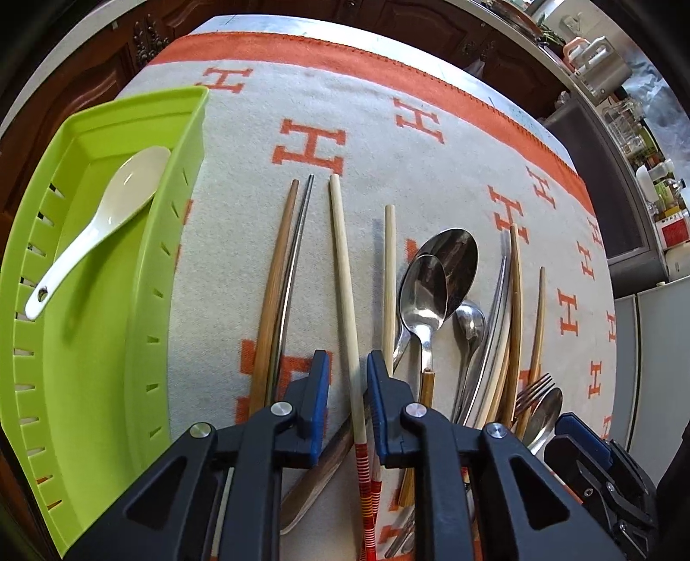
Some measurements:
(1) If you measured from the camera, would the spot at pixel (x=528, y=158) or the spot at pixel (x=533, y=235) be closer?
Solution: the spot at pixel (x=533, y=235)
(2) Could you estimate how far the spot at pixel (x=268, y=337) is from the camera in m?
Solution: 0.123 metres
(3) How far would I have to move to get from the spot at pixel (x=268, y=337) to the spot at pixel (x=528, y=158) in a straight line in m?
Solution: 0.347 metres
(4) Does the spot at pixel (x=279, y=310) lie beyond 0.09 metres of the camera? Return a boolean.
Solution: true
(5) The spot at pixel (x=162, y=413) is how far from the camera in m?
Solution: 0.094 metres
(6) how far away is the spot at pixel (x=164, y=396) from the camera in this shot
(in m)
Solution: 0.099 metres
(7) What is the true 3D distance from the spot at pixel (x=162, y=413) to the spot at pixel (x=533, y=235) in m?
Solution: 0.308 metres
